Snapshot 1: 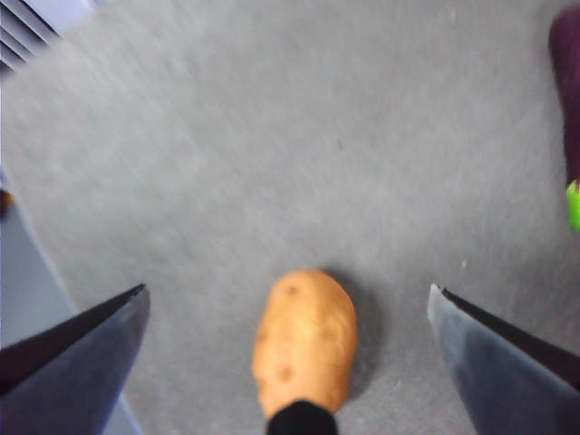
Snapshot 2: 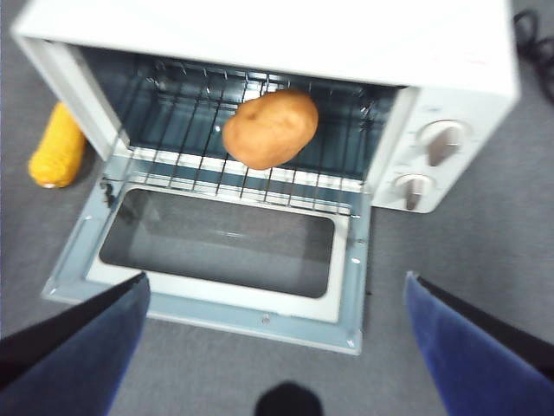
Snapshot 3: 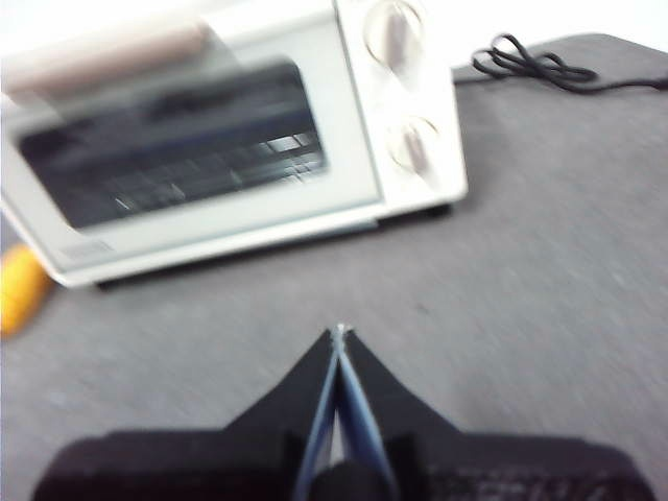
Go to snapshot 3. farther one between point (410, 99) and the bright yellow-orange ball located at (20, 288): the bright yellow-orange ball located at (20, 288)
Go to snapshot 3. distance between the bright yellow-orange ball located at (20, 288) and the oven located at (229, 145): 24.8 cm
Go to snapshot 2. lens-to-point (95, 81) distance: 34.0 cm
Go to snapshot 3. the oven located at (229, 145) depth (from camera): 34.9 cm
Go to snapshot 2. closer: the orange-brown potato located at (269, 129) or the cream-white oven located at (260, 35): the cream-white oven
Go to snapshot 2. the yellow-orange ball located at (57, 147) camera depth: 43.2 cm
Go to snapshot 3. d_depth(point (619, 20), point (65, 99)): 39.3 cm
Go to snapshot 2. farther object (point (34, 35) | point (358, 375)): point (358, 375)
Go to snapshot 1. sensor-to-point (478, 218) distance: 27.6 cm
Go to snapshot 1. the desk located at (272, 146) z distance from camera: 33.0 cm
